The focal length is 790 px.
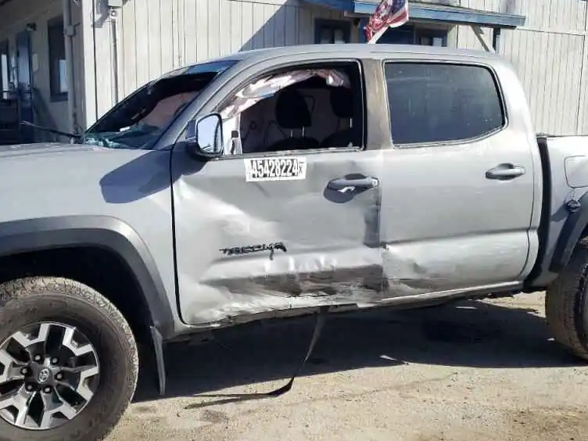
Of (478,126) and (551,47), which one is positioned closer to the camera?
(478,126)

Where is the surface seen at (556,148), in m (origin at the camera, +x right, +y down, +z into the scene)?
(1.59, -0.44, 4.91)

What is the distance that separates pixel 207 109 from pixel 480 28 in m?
12.8

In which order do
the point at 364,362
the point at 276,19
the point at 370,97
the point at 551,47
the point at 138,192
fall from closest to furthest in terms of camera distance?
the point at 138,192 < the point at 370,97 < the point at 364,362 < the point at 276,19 < the point at 551,47

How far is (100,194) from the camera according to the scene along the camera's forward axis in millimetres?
3556

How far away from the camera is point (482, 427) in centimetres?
407

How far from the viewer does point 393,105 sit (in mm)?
4438

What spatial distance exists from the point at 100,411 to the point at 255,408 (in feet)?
3.29

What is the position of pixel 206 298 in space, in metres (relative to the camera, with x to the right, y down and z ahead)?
(-0.43, 0.38, 3.84)

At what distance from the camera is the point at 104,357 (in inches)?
141

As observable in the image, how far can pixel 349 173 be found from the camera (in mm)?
4183

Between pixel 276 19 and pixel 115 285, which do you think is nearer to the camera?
pixel 115 285

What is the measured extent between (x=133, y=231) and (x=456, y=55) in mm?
2353

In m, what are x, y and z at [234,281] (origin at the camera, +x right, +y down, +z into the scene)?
(-0.30, 0.30, 3.90)

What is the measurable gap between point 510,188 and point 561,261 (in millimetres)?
649

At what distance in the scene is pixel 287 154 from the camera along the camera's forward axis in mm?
4035

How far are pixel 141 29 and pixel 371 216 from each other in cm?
869

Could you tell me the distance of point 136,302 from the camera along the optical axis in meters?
3.89

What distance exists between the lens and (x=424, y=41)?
15696 millimetres

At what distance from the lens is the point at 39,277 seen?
3.57 metres

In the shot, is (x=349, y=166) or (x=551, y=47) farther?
(x=551, y=47)

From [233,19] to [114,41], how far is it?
2095mm

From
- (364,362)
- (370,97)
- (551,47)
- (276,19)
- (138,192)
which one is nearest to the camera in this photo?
(138,192)
